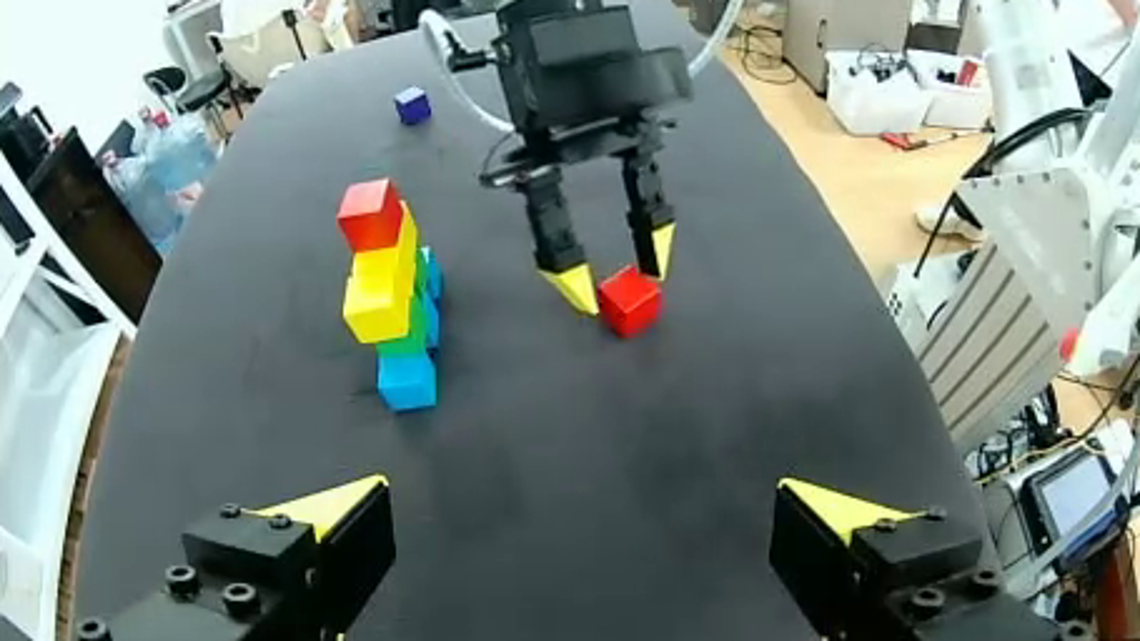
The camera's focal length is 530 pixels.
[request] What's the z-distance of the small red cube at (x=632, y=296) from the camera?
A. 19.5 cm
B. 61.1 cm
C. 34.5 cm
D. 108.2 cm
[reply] C
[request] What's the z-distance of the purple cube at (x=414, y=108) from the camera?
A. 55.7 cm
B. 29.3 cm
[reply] A
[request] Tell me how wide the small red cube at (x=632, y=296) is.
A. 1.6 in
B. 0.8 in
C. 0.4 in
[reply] A
